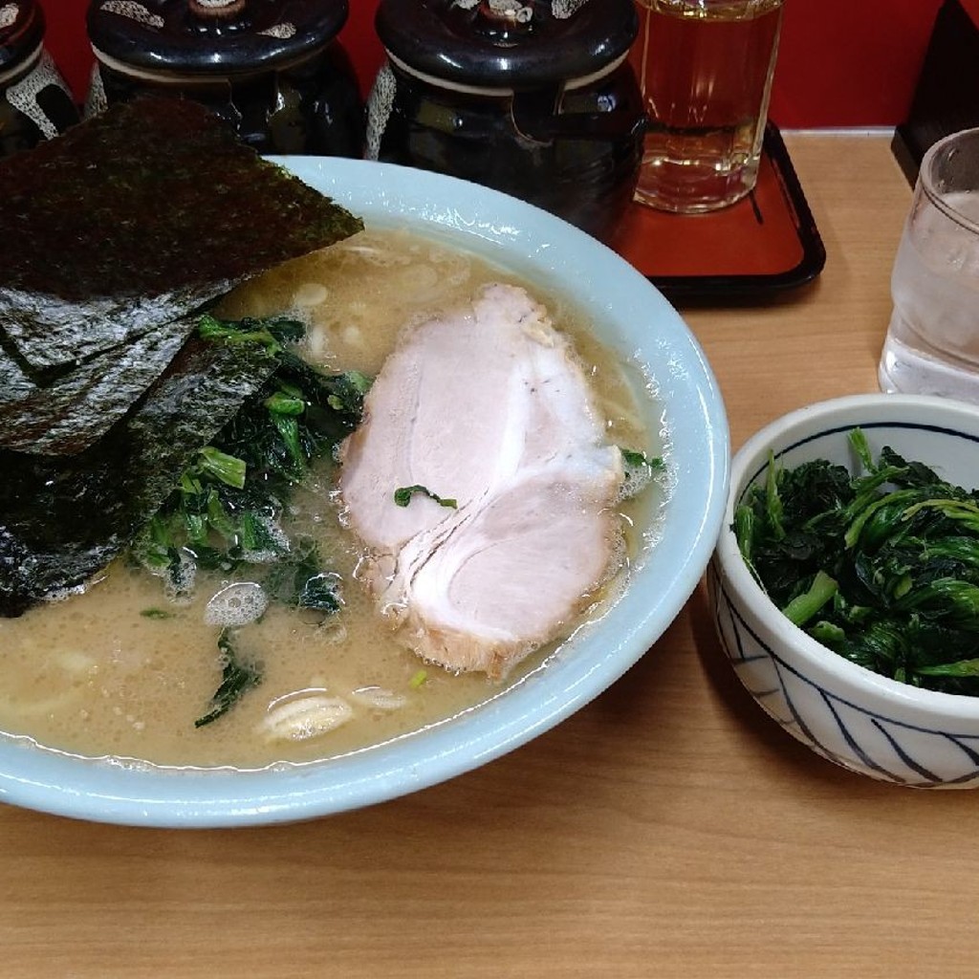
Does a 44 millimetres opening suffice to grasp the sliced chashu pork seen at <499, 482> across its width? no
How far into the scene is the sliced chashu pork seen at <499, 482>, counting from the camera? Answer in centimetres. It's about 36.6 centimetres away.
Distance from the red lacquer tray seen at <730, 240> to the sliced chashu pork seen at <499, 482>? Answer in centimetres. About 16.7 centimetres, straight-line.
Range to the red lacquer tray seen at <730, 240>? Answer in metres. Close to 0.490 metres.
